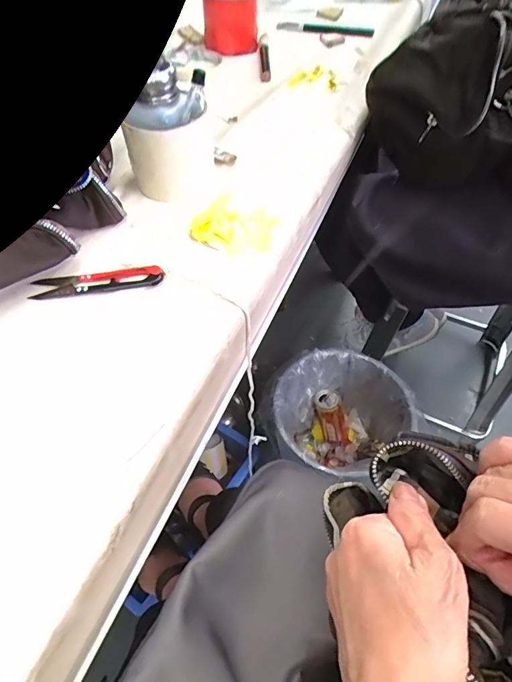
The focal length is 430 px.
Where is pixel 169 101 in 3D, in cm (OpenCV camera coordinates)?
(-7.5, -20.8, 37.0)

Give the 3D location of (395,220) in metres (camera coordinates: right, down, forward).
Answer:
(0.204, -0.176, 0.622)

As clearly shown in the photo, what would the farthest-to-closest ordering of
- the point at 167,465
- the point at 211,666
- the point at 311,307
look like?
the point at 311,307 → the point at 211,666 → the point at 167,465

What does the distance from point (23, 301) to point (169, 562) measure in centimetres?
51.2

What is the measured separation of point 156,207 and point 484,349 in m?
0.99

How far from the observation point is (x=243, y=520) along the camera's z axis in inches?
14.23

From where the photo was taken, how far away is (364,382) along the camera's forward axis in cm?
85.3

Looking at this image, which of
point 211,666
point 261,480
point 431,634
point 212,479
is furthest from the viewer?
point 212,479

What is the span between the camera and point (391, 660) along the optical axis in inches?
6.43

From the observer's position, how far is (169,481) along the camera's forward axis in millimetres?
289

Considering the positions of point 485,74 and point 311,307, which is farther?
point 311,307

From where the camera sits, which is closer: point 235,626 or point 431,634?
point 431,634

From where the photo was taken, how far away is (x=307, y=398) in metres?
0.86

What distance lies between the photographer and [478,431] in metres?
0.93

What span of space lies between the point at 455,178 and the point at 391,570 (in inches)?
18.25

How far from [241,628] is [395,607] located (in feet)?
0.70

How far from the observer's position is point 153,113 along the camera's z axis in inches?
14.30

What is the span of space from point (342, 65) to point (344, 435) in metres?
0.67

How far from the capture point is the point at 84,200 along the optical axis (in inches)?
14.31

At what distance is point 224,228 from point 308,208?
96 mm

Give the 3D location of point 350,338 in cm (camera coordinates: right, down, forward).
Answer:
(22.9, -0.6, 103.0)

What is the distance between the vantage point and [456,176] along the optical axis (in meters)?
0.49

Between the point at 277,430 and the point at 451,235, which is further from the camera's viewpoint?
the point at 277,430
